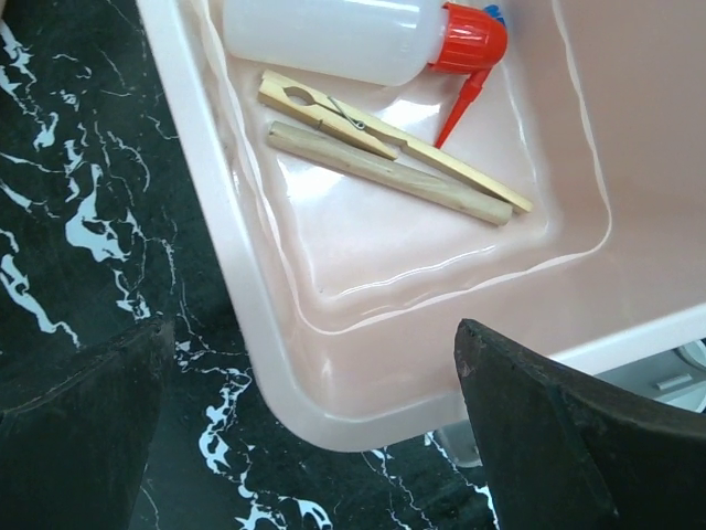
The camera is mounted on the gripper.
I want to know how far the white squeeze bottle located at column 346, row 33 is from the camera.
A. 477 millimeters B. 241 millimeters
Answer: B
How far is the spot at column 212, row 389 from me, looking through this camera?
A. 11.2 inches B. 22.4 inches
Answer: A
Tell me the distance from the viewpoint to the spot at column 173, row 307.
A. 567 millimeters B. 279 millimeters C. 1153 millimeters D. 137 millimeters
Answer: B
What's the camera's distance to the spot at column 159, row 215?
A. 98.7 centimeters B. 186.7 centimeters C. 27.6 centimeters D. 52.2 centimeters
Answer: C
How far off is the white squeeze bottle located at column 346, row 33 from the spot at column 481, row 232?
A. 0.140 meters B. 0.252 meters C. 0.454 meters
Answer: A
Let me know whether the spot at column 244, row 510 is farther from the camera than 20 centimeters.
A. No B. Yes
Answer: B
